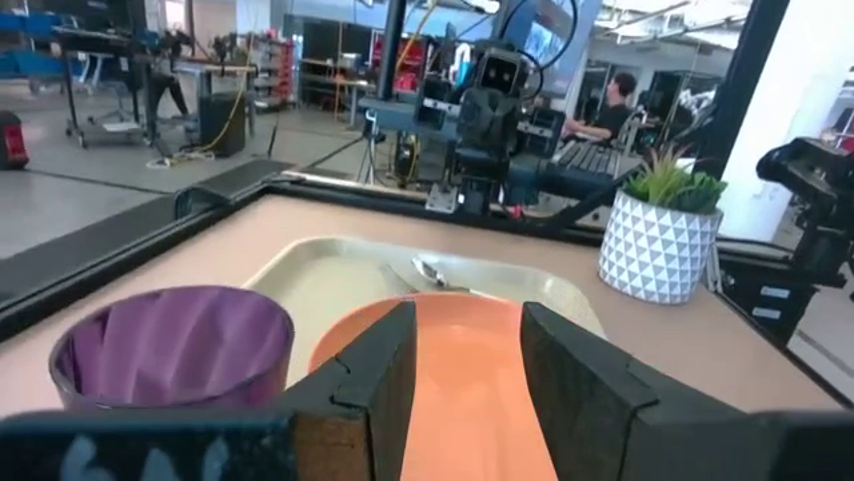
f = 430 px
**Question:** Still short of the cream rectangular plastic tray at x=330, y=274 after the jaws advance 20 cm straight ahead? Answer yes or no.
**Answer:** yes

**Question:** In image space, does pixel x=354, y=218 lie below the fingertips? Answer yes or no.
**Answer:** no

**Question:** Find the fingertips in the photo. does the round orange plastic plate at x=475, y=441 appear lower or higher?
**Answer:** lower

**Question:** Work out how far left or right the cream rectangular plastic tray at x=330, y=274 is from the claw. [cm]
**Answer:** 12.8 cm left

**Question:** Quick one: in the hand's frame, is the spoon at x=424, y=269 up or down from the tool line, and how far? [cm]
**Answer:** 15.3 cm down

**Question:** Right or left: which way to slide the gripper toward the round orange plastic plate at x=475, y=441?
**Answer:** right

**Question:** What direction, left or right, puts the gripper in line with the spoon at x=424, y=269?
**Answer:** left

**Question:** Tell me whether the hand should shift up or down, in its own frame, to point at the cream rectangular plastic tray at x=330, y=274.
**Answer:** down

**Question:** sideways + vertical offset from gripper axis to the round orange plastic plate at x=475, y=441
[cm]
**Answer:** 1.8 cm right; 15.7 cm down

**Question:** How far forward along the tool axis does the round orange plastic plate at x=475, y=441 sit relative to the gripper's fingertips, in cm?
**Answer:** about 11.9 cm

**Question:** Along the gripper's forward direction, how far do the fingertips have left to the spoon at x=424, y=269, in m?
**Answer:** about 0.388 m

